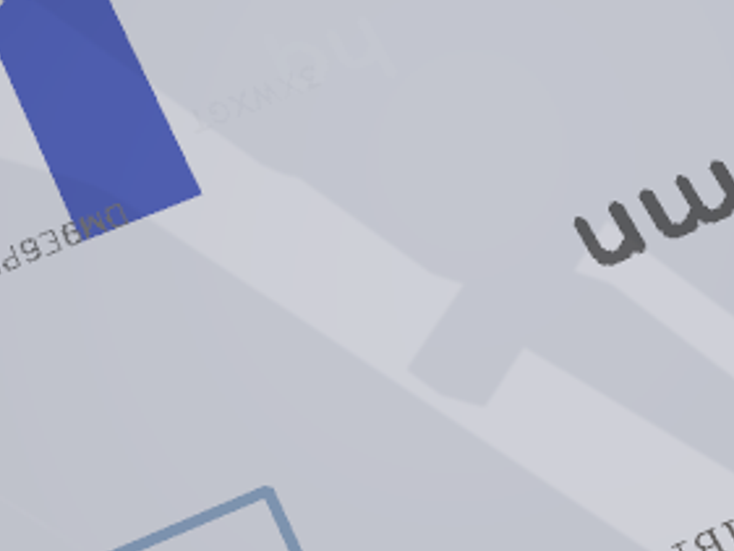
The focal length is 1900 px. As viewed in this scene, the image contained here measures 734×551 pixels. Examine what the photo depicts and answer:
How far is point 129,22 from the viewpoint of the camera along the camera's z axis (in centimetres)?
58.1

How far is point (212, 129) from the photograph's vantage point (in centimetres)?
56.6

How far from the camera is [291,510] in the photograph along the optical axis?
0.516 meters

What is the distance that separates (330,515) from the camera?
51.6cm
